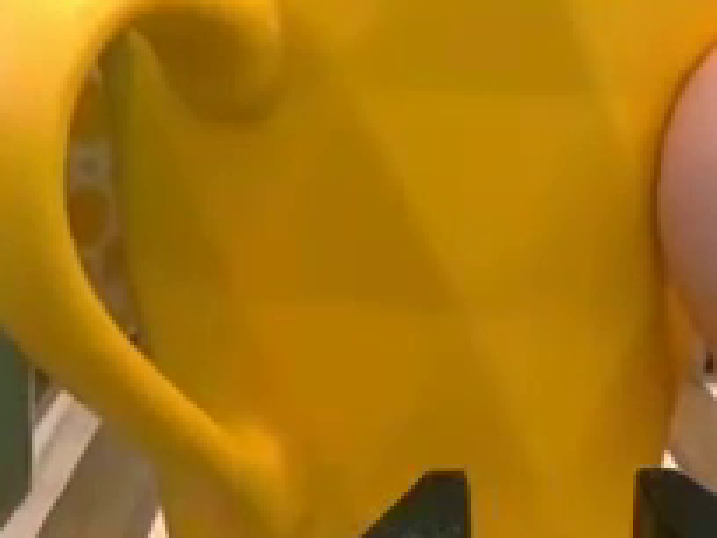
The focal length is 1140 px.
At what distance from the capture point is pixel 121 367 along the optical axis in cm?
10.8

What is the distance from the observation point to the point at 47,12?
0.317 ft

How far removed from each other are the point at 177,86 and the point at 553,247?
4.2 centimetres

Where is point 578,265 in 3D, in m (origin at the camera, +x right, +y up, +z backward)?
(0.024, 0.000, -0.124)

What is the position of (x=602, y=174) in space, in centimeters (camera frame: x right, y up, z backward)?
(2.6, 1.0, -12.0)

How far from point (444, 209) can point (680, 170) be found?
0.084ft

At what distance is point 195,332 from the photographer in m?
0.129

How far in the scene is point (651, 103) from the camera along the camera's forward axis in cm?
12.0

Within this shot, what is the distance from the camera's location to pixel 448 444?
0.130 meters

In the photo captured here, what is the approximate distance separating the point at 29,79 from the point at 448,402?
0.189ft

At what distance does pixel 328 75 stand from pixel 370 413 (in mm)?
38

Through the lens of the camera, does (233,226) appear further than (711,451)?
No

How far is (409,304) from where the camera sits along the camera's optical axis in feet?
0.402

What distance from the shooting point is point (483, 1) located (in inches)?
4.34

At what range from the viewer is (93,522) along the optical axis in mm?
173

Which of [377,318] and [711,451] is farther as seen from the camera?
[711,451]

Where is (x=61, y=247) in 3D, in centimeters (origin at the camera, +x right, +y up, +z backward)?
(-2.5, 0.2, -10.0)

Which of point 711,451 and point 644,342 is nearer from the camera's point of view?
point 644,342

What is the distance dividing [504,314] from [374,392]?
17 millimetres

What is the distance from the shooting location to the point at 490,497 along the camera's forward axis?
0.133 m

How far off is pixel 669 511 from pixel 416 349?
0.040 meters
